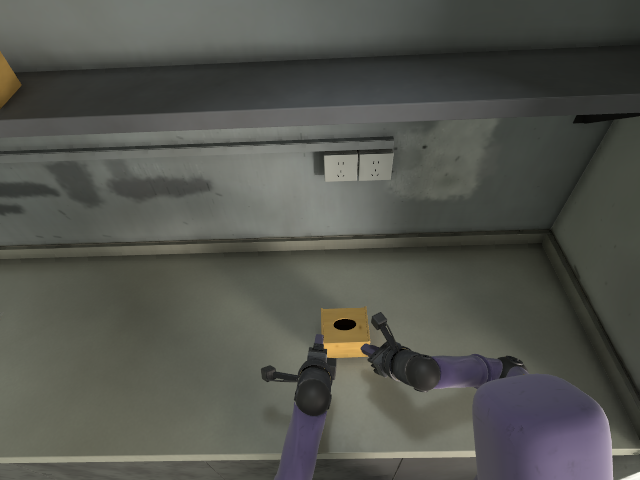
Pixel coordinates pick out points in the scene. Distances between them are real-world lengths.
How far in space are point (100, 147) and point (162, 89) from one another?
13.56 inches

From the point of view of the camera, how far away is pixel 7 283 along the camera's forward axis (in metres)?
1.250

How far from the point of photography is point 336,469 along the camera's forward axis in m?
1.117

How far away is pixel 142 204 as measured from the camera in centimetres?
115.5

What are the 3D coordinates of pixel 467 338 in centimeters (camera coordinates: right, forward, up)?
(39.8, 105.7, -26.6)

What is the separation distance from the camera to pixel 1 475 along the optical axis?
3.827ft

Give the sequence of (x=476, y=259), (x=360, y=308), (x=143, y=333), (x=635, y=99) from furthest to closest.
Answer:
(x=476, y=259) > (x=143, y=333) > (x=360, y=308) > (x=635, y=99)

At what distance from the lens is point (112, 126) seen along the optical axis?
733mm

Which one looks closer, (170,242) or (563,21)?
(563,21)

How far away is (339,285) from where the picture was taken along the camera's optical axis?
118.9 cm

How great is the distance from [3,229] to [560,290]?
67.38 inches

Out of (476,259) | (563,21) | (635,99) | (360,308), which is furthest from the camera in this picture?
(476,259)

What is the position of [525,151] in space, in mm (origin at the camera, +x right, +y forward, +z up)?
(534, 1017, 230)

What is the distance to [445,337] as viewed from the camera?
1.061 meters

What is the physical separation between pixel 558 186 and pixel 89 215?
1.377 meters

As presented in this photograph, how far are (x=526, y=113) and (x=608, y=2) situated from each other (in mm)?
295

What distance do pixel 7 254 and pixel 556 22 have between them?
1668 millimetres

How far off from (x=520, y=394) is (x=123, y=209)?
113.4 centimetres

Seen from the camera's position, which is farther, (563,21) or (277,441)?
(277,441)

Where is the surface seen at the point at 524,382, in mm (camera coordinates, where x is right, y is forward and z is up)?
(214, 410, -149)

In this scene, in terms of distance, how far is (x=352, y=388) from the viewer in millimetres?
981

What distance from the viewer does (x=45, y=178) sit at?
1.080m

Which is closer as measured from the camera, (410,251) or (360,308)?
(360,308)
